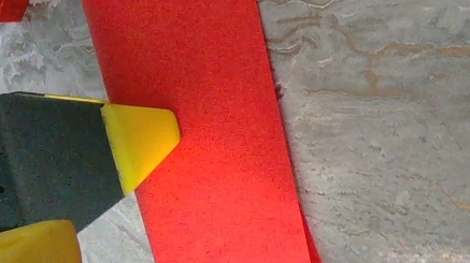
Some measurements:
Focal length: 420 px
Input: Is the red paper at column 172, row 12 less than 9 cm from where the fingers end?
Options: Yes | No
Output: No
